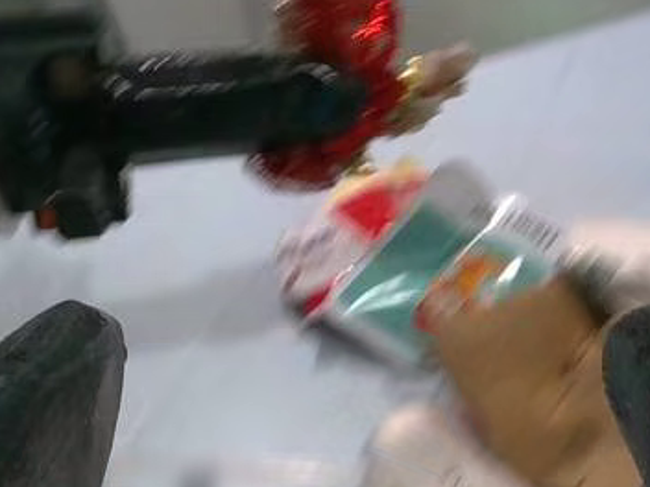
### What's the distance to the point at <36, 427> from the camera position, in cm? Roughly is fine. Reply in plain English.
From the viewpoint of this photo, the point at <36, 427> is 7 centimeters away.

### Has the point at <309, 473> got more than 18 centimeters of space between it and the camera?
Yes

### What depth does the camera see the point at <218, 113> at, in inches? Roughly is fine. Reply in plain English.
In camera coordinates, the point at <218, 113> has a depth of 8 inches.

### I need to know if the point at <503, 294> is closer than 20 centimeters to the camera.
No

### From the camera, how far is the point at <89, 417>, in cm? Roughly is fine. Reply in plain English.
Looking through the camera, the point at <89, 417> is about 8 centimeters away.

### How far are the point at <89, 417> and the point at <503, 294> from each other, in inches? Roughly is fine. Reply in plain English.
Straight-line distance, the point at <89, 417> to the point at <503, 294>: 9 inches.

